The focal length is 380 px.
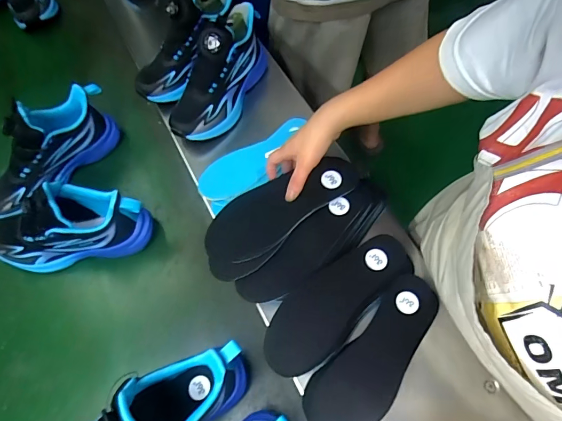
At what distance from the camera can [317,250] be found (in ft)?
1.644

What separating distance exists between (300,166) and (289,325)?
0.204 metres

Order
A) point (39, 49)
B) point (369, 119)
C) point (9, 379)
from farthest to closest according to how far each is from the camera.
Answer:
point (39, 49), point (9, 379), point (369, 119)

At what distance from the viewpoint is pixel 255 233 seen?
508 mm

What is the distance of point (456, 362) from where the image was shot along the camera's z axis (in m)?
0.516

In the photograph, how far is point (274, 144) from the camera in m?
0.614

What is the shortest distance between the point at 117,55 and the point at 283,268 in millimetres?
619

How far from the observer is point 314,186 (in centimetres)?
53.0

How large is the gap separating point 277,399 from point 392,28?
89.8 cm

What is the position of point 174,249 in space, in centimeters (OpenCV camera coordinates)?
(-17.1, 6.2, 60.5)

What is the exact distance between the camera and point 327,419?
0.427 meters

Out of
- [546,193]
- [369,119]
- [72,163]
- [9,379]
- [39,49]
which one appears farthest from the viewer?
[39,49]

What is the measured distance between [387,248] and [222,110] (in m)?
0.355

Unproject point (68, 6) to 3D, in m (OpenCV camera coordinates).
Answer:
(-0.514, -0.494, 0.913)

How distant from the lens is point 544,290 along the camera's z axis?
230mm

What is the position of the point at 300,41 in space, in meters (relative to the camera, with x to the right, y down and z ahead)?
(0.050, -0.430, 0.963)

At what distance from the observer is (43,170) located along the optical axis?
596 mm

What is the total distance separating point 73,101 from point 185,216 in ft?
0.867

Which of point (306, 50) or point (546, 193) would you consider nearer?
point (546, 193)

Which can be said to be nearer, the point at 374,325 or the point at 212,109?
the point at 374,325

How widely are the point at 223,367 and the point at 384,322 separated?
0.204 meters

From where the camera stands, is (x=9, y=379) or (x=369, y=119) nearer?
(x=369, y=119)

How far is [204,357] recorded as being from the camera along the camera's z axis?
0.425 meters
